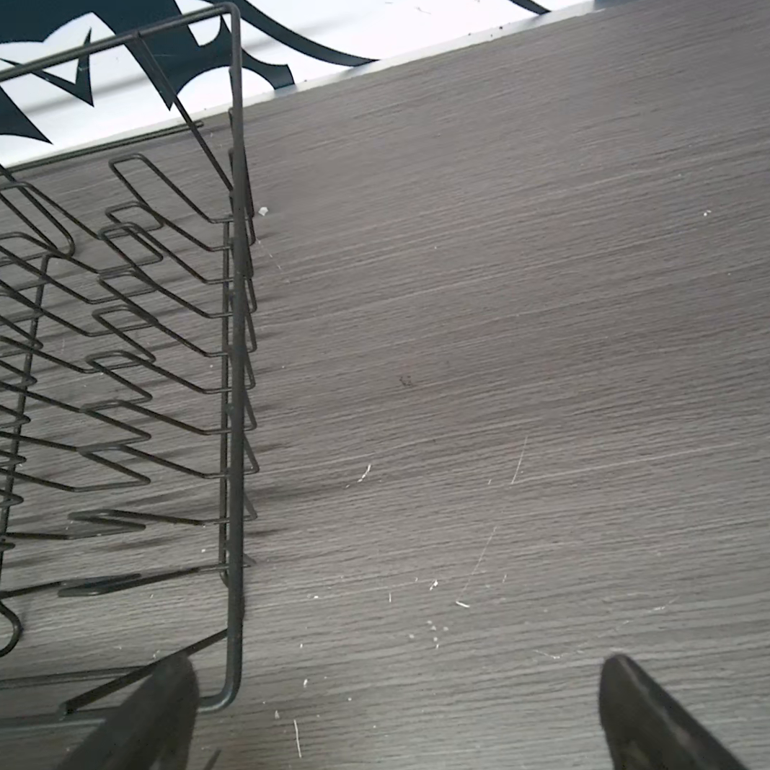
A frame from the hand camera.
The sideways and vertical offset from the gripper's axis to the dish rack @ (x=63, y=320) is 10.6 in to the left and 1.2 in down.
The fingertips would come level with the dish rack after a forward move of 11.8 in.
